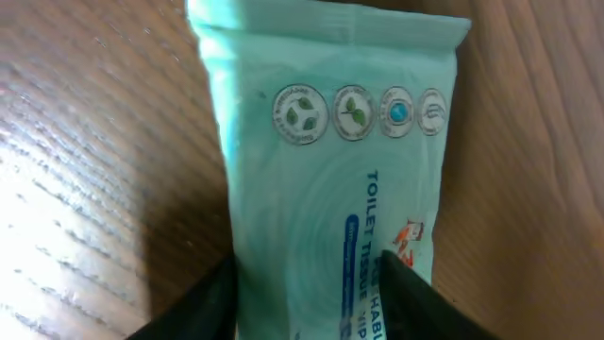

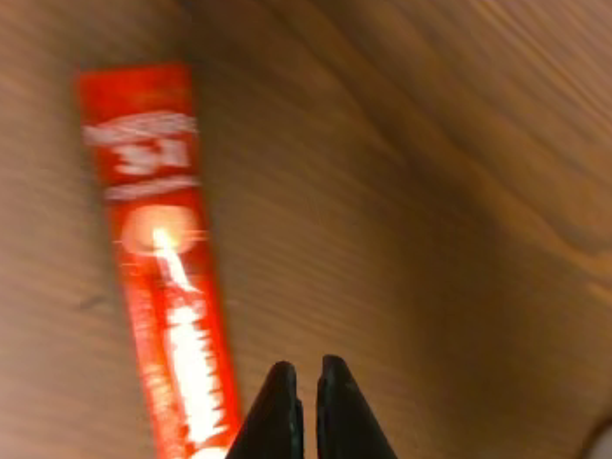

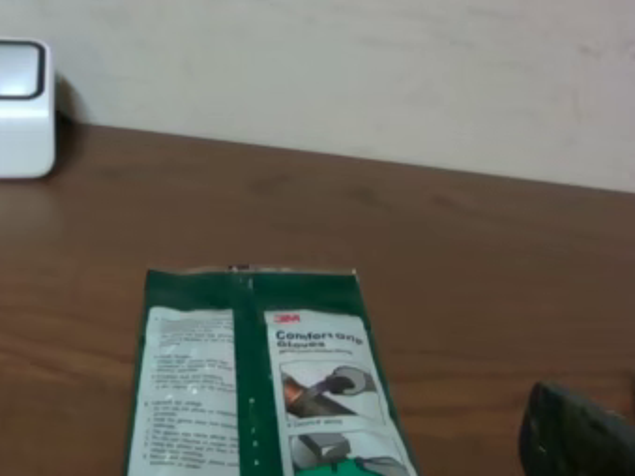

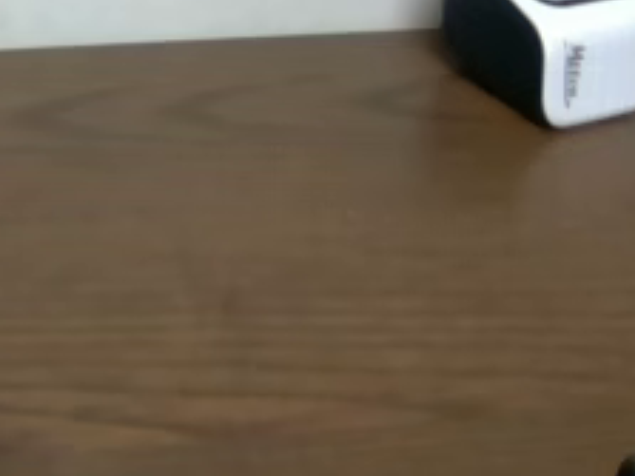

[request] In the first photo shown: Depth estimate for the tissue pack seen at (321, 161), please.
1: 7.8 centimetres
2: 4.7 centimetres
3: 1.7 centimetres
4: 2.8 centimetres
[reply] 1
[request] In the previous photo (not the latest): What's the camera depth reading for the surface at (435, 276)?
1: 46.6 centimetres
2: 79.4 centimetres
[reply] 1
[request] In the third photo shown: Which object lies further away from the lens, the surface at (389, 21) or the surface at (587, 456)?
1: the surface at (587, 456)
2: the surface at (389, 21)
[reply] 2
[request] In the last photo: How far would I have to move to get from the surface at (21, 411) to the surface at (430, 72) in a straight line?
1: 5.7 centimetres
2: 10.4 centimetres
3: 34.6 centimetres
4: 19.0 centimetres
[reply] 3
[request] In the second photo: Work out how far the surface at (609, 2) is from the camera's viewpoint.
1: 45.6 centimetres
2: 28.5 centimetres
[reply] 2
